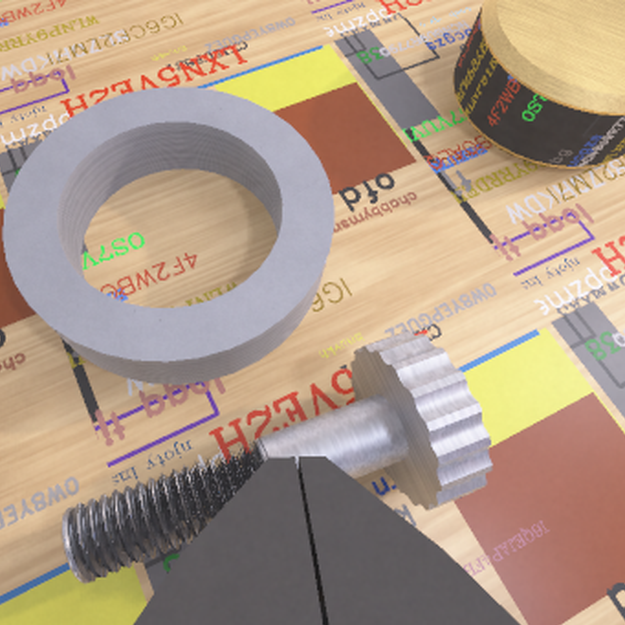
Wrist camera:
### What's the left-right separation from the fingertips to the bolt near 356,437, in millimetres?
Right: 18 millimetres.

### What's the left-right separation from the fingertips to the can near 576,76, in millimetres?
Right: 108 millimetres.

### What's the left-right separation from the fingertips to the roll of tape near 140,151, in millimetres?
Left: 52 millimetres.

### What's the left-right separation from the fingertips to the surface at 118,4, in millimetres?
Left: 74 millimetres.

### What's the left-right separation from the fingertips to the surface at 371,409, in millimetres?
Right: 23 millimetres.

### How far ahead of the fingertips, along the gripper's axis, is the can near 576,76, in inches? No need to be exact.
4 inches.

